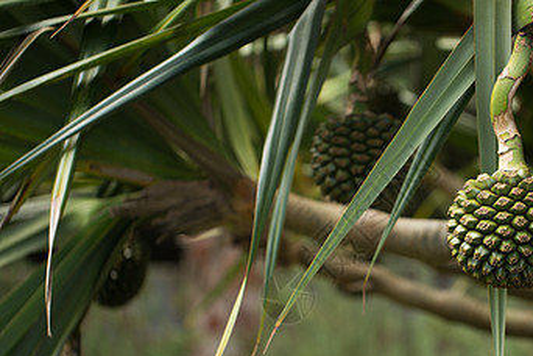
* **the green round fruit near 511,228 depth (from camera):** 1.3 m
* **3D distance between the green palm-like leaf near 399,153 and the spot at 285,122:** 0.2 m
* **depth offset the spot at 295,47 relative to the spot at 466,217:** 0.2 m
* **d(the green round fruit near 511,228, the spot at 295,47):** 0.5 m
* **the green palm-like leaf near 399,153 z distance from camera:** 1.4 m
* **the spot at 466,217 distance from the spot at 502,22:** 0.3 m
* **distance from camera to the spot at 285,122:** 1.5 m
